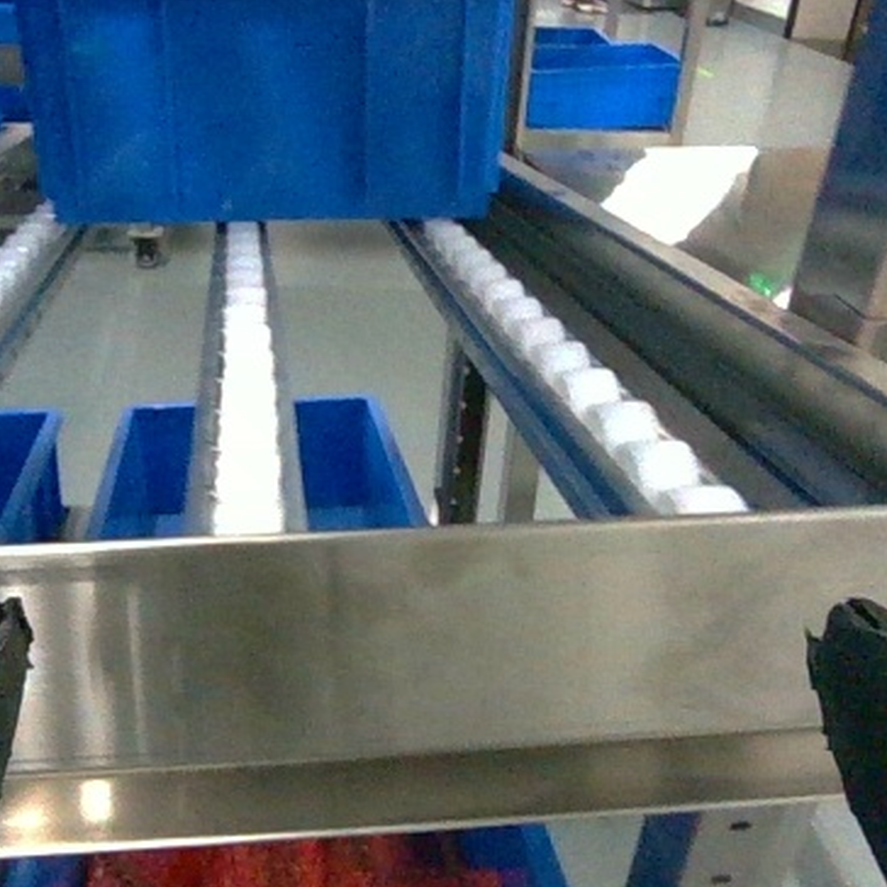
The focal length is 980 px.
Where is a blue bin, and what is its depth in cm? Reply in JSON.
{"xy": [225, 93], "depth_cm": 65.0}
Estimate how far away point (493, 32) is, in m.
0.645
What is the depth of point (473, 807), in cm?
28.6
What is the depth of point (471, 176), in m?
0.697
